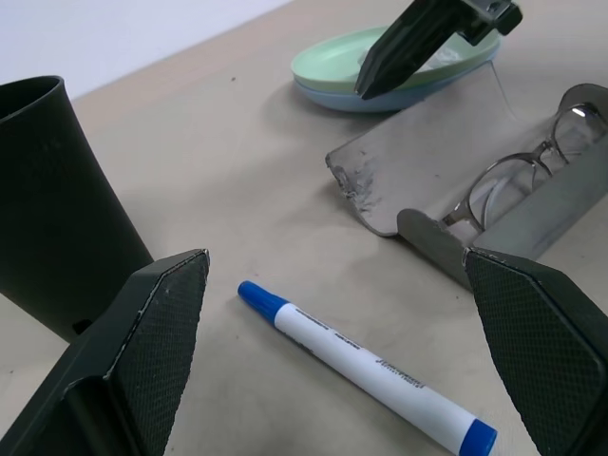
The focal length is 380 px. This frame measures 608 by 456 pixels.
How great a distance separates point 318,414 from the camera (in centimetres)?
13.1

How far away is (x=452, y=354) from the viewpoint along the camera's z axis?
0.136 meters

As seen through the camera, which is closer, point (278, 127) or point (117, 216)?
point (117, 216)

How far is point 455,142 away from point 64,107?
0.660 ft

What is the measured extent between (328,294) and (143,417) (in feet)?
0.376

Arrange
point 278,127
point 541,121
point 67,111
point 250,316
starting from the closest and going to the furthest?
point 67,111
point 250,316
point 541,121
point 278,127

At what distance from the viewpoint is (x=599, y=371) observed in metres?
0.056

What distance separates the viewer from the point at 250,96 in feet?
1.265

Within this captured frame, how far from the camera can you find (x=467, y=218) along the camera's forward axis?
18.5cm

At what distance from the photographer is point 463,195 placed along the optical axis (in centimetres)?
20.3

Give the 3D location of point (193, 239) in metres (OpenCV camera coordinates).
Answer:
(-0.067, 0.006, 0.224)

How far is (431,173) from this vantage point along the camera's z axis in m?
0.215

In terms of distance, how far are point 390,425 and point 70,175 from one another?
14.4cm

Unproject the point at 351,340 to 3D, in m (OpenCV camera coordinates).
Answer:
(0.019, 0.045, 0.151)

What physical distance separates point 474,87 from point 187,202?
0.667 feet

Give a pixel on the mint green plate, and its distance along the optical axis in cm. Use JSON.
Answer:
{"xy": [334, 63], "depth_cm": 39.5}

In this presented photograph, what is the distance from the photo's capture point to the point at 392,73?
0.239m
